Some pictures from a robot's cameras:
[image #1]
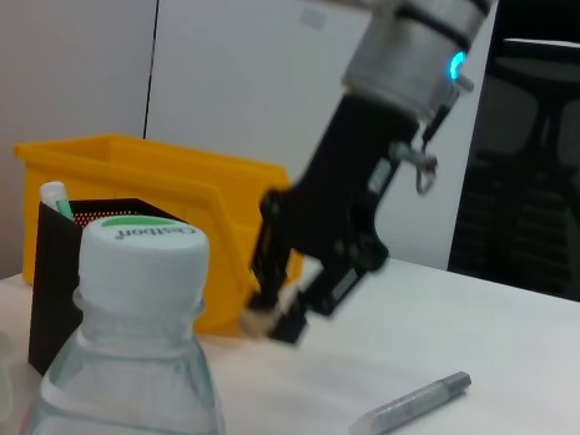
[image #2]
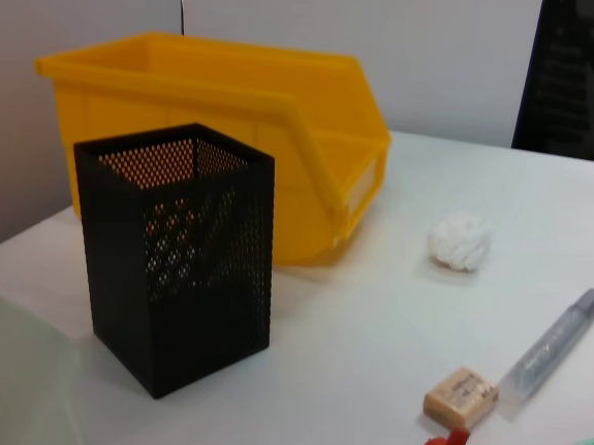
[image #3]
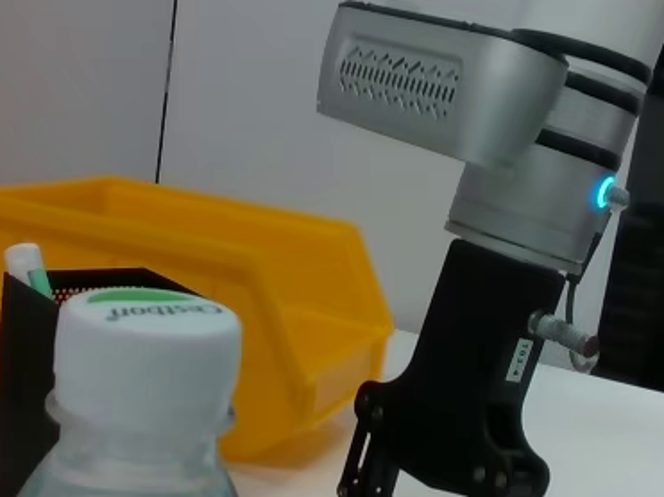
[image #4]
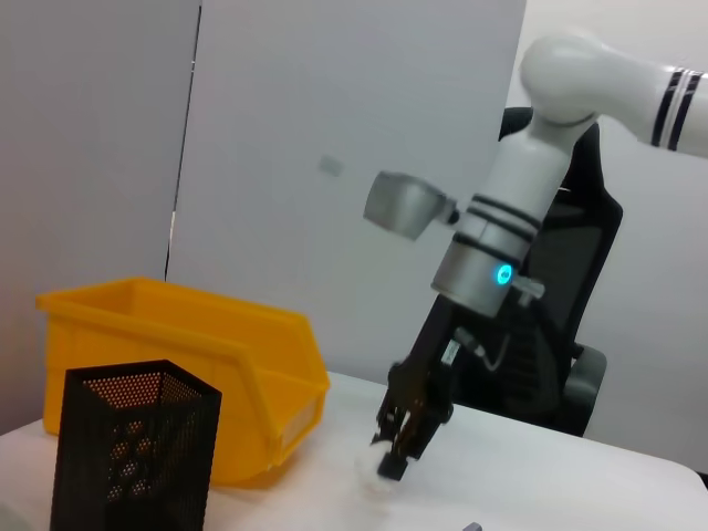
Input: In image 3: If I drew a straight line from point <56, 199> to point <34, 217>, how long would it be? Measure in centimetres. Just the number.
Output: 7.6
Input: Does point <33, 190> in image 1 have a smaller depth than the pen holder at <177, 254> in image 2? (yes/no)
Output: No
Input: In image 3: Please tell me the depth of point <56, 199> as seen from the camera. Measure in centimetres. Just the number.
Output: 66.4
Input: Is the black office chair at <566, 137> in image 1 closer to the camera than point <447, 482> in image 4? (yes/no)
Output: No
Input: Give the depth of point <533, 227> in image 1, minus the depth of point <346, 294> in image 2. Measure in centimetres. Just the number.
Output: 130.9
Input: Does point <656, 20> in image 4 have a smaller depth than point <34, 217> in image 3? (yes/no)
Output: No
